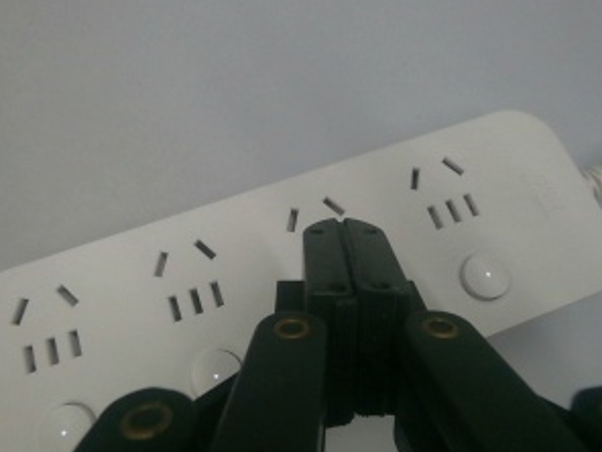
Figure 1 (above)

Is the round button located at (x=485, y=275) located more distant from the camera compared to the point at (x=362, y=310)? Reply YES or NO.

YES

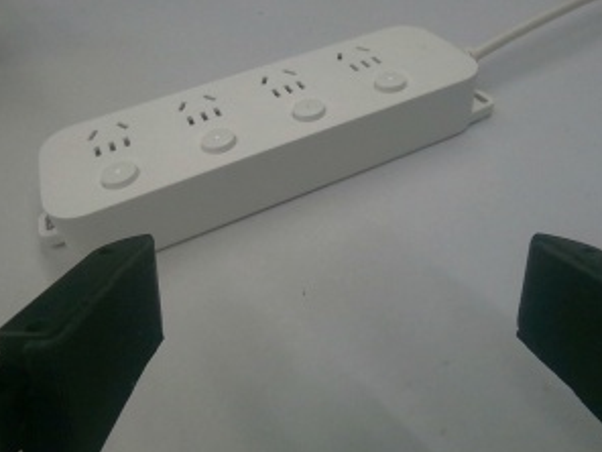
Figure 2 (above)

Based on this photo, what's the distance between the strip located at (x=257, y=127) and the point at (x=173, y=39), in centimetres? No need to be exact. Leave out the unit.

19

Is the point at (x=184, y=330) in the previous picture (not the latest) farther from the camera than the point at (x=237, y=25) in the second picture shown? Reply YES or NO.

NO

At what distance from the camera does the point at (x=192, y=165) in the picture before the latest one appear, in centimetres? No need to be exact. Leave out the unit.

18

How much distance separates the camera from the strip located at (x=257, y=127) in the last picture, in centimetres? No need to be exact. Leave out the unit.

19

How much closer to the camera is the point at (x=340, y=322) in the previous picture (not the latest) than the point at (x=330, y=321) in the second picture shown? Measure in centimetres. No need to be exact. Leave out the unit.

8

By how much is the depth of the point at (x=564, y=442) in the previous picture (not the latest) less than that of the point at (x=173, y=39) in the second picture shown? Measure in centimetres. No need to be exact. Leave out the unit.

29

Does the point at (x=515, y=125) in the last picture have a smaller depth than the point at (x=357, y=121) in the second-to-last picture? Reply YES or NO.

NO

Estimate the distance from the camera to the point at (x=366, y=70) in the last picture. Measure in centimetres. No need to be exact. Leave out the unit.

22

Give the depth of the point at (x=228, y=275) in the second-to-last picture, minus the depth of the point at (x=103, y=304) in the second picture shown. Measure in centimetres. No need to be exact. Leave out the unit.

6

